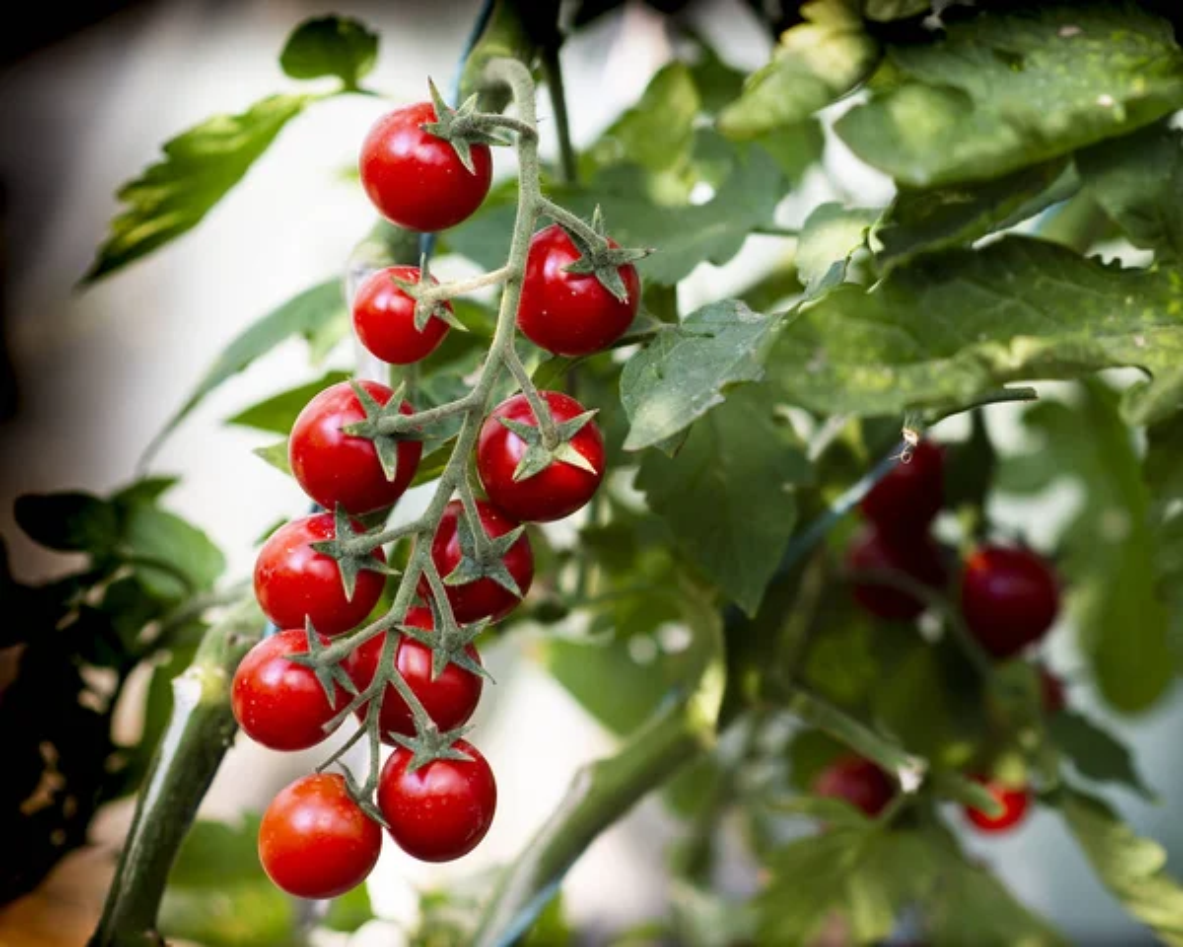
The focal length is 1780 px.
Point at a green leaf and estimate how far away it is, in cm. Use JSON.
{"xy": [1103, 545], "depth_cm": 66.9}
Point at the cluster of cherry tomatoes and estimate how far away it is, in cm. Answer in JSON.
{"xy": [357, 488], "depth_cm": 33.8}
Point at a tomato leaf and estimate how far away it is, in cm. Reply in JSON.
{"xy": [732, 492], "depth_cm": 40.6}
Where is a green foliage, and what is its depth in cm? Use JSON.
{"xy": [330, 50], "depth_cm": 44.0}
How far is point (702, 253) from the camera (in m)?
0.41
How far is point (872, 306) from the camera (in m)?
0.33
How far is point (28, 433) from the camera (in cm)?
84.5
